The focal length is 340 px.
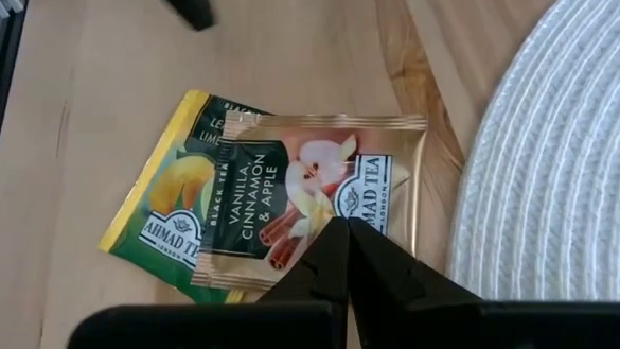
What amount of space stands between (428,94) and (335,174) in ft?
0.121

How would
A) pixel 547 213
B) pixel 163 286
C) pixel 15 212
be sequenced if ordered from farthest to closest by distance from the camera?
1. pixel 15 212
2. pixel 163 286
3. pixel 547 213

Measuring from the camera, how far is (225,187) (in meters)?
0.110

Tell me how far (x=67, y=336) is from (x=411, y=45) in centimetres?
14.5

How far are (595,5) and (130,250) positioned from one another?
6.31 inches

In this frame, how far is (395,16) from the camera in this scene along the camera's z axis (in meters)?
0.113

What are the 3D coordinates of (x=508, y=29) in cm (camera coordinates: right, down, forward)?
(6.1, -4.4, 10.2)

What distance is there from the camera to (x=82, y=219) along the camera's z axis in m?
0.122

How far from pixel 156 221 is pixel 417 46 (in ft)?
0.333

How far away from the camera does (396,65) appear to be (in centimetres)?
10.7

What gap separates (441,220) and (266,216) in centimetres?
5.0

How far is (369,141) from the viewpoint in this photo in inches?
4.02

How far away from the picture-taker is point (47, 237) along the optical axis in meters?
0.126

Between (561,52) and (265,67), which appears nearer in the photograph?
(561,52)

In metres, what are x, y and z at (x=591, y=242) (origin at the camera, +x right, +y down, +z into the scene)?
(0.068, 0.016, 0.080)

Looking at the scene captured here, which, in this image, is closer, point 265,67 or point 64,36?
point 265,67

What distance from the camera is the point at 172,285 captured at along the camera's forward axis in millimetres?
106

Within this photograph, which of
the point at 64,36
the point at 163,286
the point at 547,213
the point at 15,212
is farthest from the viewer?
the point at 64,36

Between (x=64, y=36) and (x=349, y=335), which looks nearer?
(x=349, y=335)

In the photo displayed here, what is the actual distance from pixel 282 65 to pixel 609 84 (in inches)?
3.81

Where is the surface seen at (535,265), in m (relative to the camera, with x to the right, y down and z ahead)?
(0.055, 0.022, 0.082)

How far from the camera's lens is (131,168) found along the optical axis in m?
0.123

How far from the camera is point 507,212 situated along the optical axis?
0.088 m
